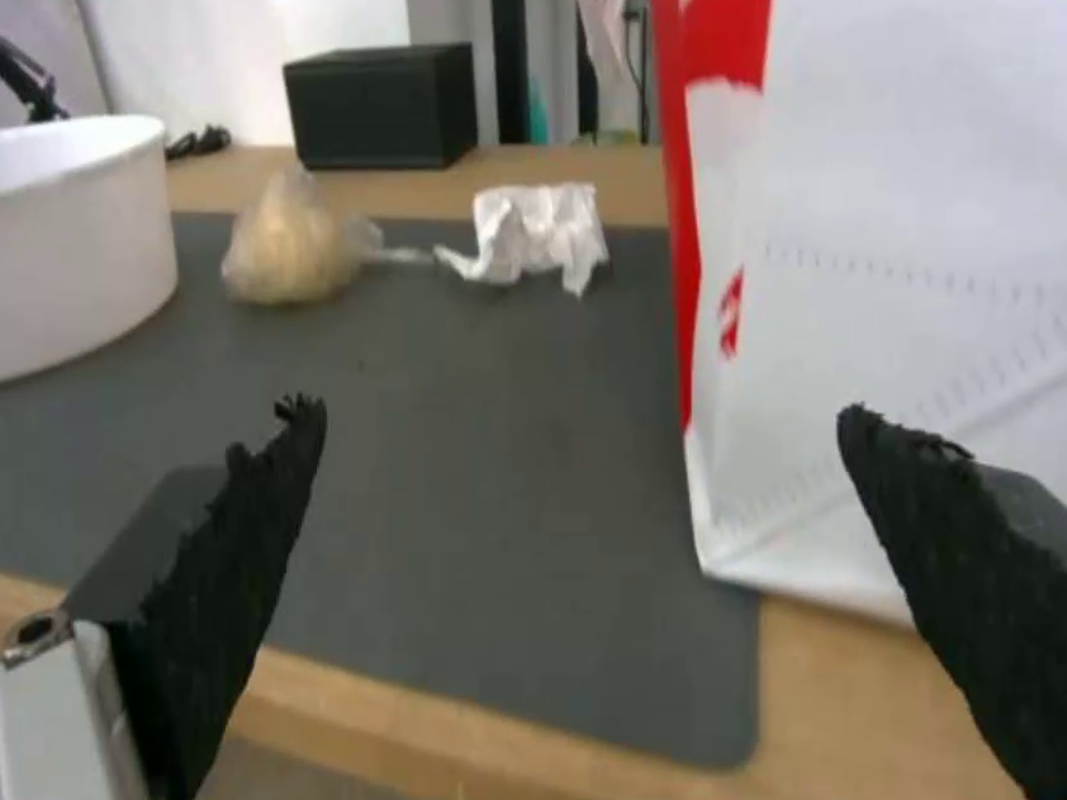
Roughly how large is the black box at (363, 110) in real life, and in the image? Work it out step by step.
True size ≈ 22.3 cm
Opposite edges: (291, 115), (474, 104)
Size in pixels = √((474 - 291)² + (115 - 104)²) = 183 px
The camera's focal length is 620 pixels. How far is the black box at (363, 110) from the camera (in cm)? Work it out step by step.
Distance = focal length · true size / size in pixels = 620 · 22.3 / 183 = 75.6 cm
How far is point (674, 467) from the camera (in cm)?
28.9
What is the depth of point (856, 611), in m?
0.214
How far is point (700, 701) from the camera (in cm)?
20.4
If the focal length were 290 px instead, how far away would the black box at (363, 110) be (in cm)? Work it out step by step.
Distance = focal length · true size / size in pixels = 290 · 22.3 / 183 = 35.3 cm
